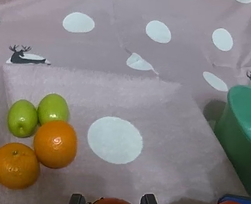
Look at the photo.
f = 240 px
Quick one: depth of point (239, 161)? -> ~10.3in.
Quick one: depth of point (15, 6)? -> ~17.8in.
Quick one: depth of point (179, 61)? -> ~20.4in.
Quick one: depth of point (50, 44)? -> ~15.9in.
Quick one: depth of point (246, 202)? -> ~5.9in.
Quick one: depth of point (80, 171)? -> ~9.2in.
